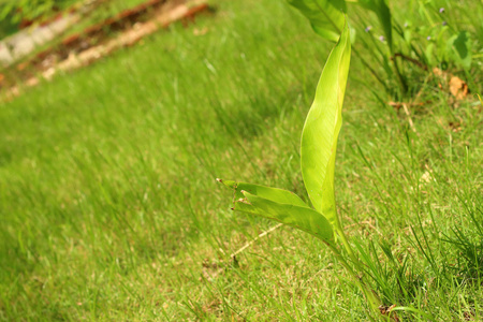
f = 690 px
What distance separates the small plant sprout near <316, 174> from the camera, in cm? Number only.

68

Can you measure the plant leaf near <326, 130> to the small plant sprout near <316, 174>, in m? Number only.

0.04

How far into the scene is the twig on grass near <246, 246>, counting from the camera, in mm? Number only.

877

